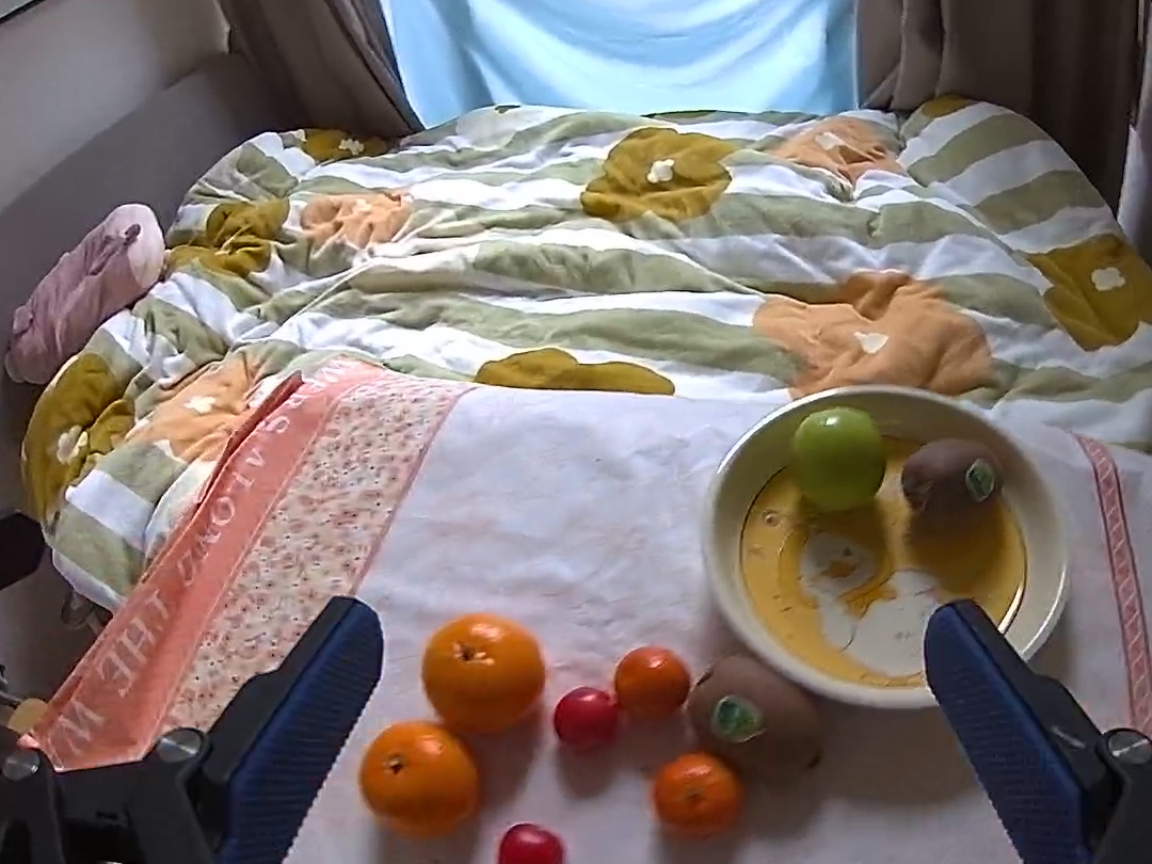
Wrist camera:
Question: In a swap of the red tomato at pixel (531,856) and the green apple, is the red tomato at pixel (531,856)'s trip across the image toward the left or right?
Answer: right

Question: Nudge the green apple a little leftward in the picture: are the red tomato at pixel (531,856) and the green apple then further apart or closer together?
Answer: closer together

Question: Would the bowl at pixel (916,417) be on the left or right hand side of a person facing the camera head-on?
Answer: left

